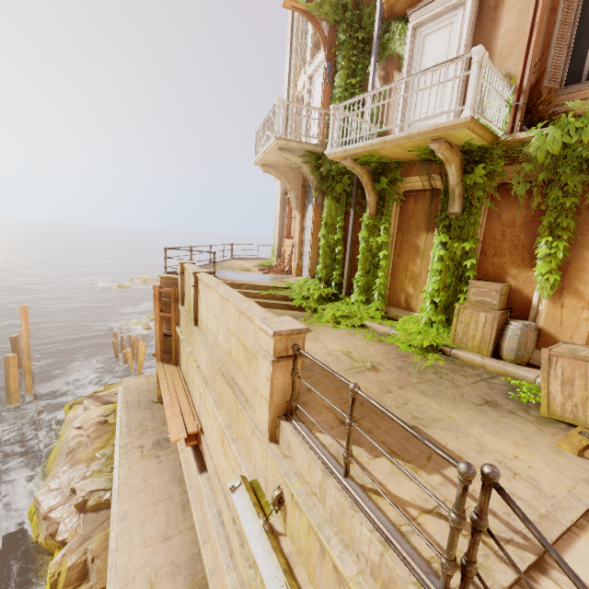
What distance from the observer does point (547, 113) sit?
227 inches

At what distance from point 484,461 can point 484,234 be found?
525 centimetres

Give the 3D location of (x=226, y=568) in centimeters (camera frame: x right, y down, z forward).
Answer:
(-116, 470, 505)

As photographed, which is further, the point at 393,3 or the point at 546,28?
the point at 393,3

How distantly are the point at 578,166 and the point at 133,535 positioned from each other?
1168 centimetres

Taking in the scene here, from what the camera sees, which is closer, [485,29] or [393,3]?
[485,29]

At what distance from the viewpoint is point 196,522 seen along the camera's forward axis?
22.6 feet

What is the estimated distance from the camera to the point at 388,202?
8281 millimetres

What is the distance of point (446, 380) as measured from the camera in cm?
527

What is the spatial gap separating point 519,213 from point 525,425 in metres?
4.45

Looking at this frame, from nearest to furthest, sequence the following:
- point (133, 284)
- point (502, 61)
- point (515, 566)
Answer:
point (515, 566), point (502, 61), point (133, 284)

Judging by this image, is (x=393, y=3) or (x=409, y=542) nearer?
(x=409, y=542)

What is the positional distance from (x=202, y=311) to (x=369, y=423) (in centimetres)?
537

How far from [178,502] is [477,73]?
1126 cm

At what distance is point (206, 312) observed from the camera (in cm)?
732

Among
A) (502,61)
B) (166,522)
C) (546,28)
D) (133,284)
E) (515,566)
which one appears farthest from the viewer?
(133,284)

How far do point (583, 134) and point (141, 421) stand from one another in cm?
1385

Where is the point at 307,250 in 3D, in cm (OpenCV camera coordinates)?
(56, -183, 1235)

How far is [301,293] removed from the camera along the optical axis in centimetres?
998

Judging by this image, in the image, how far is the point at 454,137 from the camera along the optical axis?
568 centimetres

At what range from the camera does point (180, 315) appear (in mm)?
10438

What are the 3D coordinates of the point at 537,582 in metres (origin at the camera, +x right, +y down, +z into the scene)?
(1.81, 2.15, 2.20)

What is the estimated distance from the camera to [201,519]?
22.8 feet
